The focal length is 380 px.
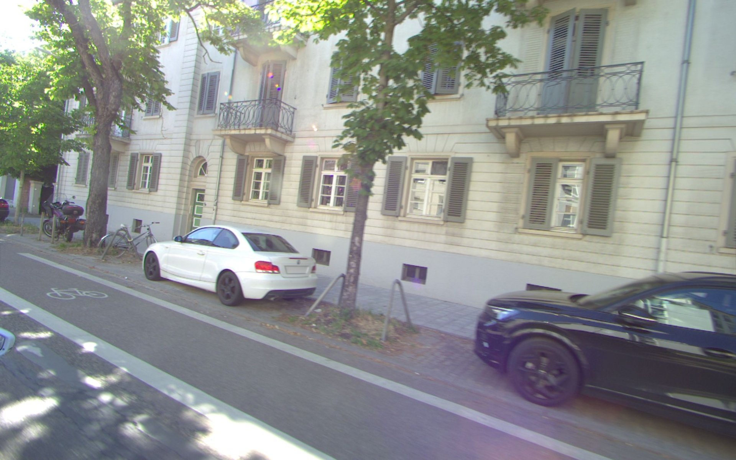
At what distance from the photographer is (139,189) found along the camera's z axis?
57.9 feet

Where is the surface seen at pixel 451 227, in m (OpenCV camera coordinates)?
(2.19, -0.34, 10.11)

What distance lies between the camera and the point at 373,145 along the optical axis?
5.77m

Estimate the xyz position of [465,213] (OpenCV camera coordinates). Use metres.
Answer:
(2.50, -0.67, 9.89)

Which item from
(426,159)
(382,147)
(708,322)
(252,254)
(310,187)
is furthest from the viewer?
(310,187)

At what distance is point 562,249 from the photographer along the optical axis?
8759 millimetres

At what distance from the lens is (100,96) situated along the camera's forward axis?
10575 millimetres

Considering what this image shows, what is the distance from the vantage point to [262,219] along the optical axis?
45.1ft

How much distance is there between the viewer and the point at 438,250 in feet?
33.6

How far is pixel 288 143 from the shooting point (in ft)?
43.5

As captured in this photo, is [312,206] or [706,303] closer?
[706,303]

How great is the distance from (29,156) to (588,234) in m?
18.7

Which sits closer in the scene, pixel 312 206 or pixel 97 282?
pixel 97 282

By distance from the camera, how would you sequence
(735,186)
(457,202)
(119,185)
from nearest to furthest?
(735,186), (457,202), (119,185)

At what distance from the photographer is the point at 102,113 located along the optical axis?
10725 millimetres

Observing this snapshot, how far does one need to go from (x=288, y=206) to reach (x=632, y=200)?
9832 mm

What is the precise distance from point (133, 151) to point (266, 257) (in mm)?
15342

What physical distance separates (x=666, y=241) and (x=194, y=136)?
16398 millimetres

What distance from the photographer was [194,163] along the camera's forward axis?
16.2 metres

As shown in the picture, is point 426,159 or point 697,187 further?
point 426,159

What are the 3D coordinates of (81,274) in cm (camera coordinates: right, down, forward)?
(-601, 69, 788)

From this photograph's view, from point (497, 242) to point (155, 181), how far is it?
583 inches

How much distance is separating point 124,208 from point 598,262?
767 inches
